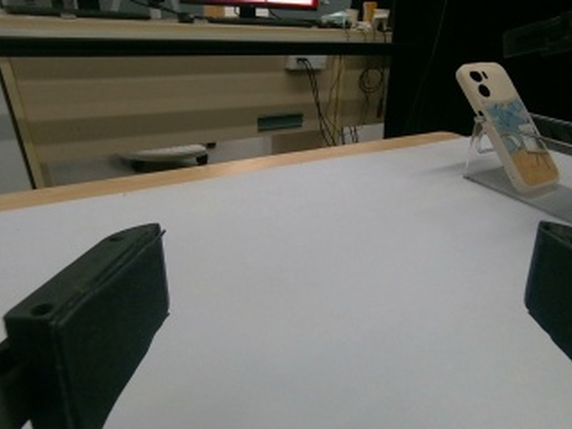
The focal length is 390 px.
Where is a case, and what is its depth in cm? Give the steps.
Position in the image: (504, 126)
Edge pixels: (475, 64), (541, 188)
Size in pixels = √((541 − 475)² + (188 − 64)²) = 140 px
Real size ≈ 16.4 cm
Depth = focal length × real size ÷ size in pixels = 390 × 16.4 ÷ 140 = 45.7 cm
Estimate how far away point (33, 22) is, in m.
1.079
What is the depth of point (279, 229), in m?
0.339
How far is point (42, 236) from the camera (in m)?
0.309
